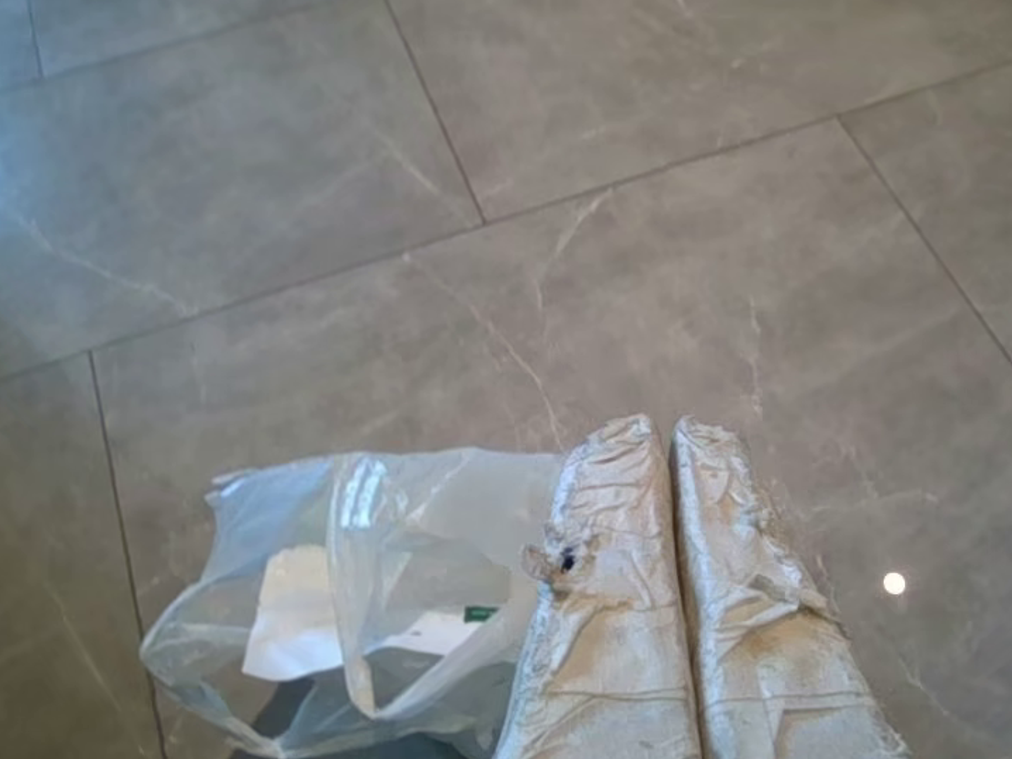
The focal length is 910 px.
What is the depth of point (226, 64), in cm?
107.2
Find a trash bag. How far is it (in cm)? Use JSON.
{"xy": [360, 597], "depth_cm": 52.1}
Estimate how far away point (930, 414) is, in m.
0.846
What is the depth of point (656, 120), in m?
1.014
